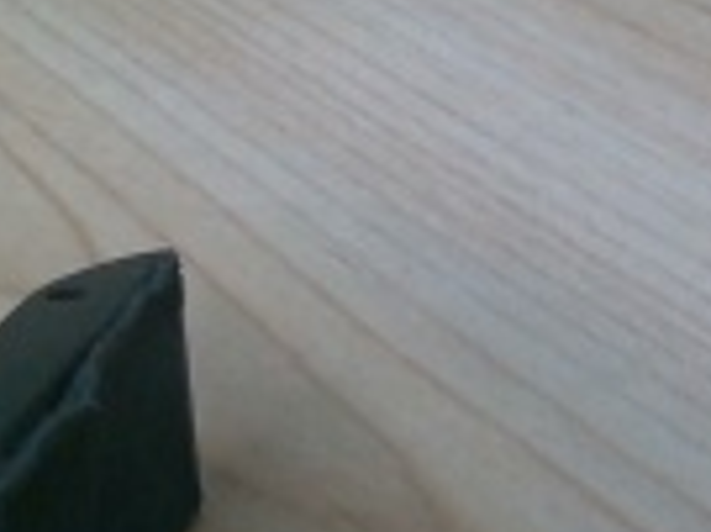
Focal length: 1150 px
From the viewpoint, the spot at x=23, y=50 is farther than the spot at x=645, y=381 by approximately 2 cm.
Measured in 3D, the distance from the spot at x=645, y=381 to the spot at x=171, y=213 is 5 cm.
The range from the camera to the spot at x=366, y=281 is 11 cm.
The depth of the spot at x=223, y=107 is 13 cm.
The spot at x=171, y=213 appears at a camera distance of 12 cm.
